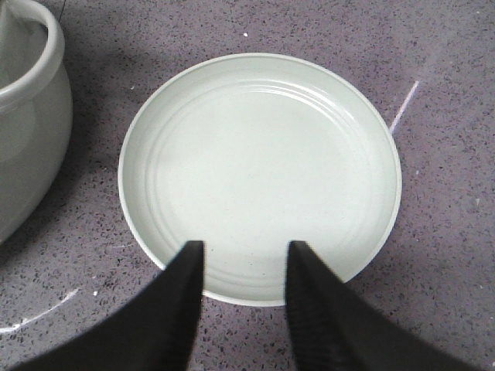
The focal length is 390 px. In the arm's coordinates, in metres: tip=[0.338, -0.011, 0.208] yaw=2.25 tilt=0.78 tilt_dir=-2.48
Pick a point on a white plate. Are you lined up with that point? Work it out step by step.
White plate: pixel (257, 152)
Going straight down, the gripper lands at: (240, 306)
Error right in the picture ≈ 0.012 m
Error up in the picture ≈ 0.116 m
Picture right, in the arm's axes = (cos(yaw), sin(yaw)) = (cos(2.25), sin(2.25)) = (-0.628, 0.778)
Picture up, in the arm's axes = (-sin(yaw), cos(yaw)) = (-0.778, -0.628)
Move = error right · picture right + error up · picture up = 0.012 · (-0.628, 0.778) + 0.116 · (-0.778, -0.628) = (-0.098, -0.064) m
New position = tip + move = (0.338, -0.011) + (-0.098, -0.064) = (0.240, -0.075) m
Length of the move = √((-0.098)² + (-0.064)²) = 0.117 m
Lined up (within 0.02 m)? 0.117 ≥ 0.02, so no
